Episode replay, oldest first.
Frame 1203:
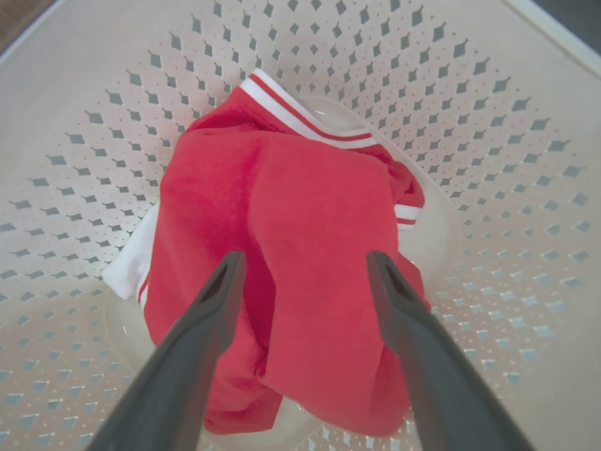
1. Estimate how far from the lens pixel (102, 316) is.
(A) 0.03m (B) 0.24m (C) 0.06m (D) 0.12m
(B) 0.24m
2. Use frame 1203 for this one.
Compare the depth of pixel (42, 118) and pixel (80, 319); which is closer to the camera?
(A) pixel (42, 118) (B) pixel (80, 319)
(A) pixel (42, 118)
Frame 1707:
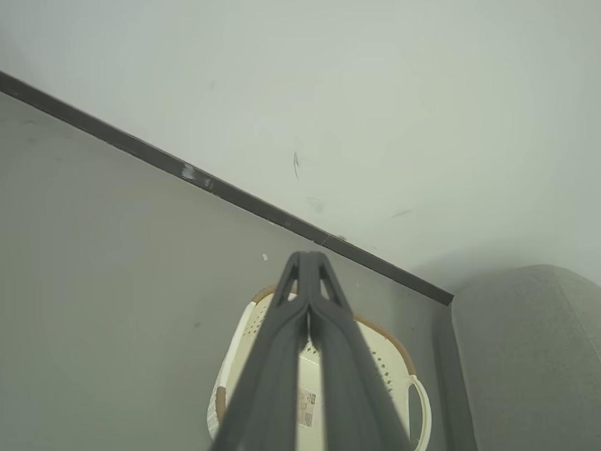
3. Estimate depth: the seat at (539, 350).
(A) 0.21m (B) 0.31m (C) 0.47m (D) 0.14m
(C) 0.47m
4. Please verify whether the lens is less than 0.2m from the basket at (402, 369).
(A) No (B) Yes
(A) No
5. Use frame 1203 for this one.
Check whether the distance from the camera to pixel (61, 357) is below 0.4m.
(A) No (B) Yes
(B) Yes
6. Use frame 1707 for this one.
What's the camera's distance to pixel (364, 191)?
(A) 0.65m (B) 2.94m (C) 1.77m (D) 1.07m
(A) 0.65m
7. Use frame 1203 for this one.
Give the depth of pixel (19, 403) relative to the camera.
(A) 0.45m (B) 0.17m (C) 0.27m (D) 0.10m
(B) 0.17m
